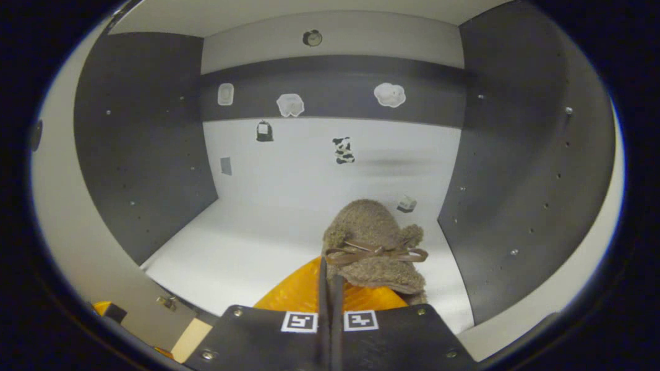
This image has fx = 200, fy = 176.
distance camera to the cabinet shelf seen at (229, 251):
28.6 cm
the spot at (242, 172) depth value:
38.4 cm
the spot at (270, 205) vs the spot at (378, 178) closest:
The spot at (378, 178)
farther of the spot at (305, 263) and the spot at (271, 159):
The spot at (271, 159)
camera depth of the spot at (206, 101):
31.1 cm
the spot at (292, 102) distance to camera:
29.9 cm
